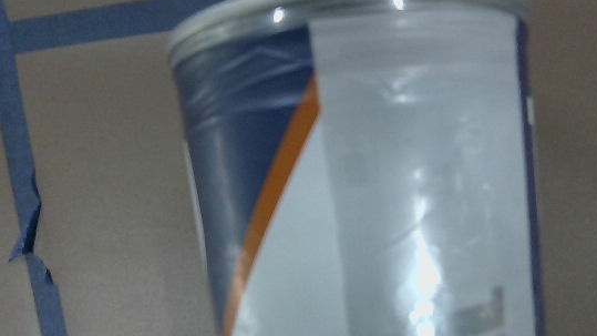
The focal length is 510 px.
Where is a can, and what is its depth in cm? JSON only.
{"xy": [358, 114], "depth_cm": 9.4}
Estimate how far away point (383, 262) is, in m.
0.10
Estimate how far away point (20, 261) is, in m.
0.18
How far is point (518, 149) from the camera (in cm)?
11.3
